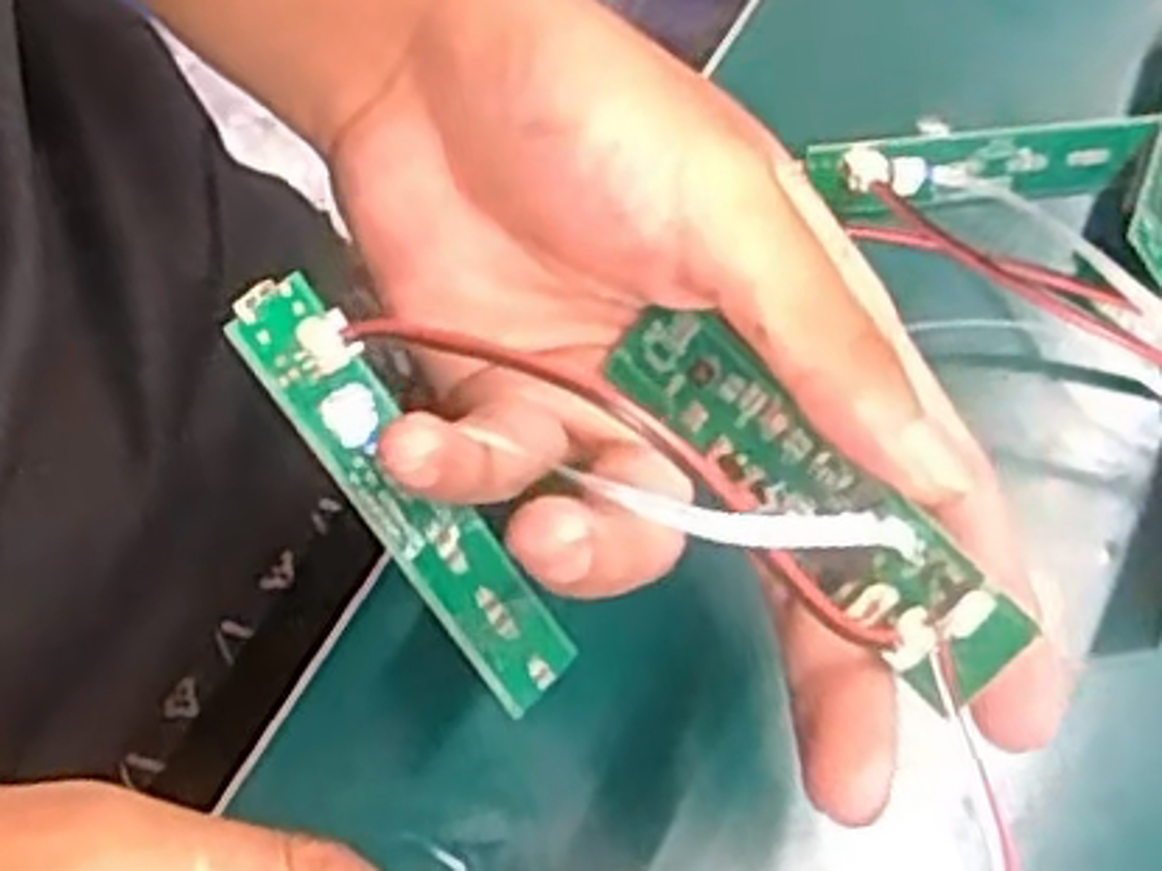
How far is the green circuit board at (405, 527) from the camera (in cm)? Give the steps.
Opposite edges: (251, 286), (551, 690)
Physical size ≈ 8.5 cm
Size in the image = √((551 - 251)² + (690 - 286)²) = 503 px
Focal length ≈ 1590 px
Depth = focal length × physical size / size in the image = 1590 × 8.5 / 503 = 26.9 cm
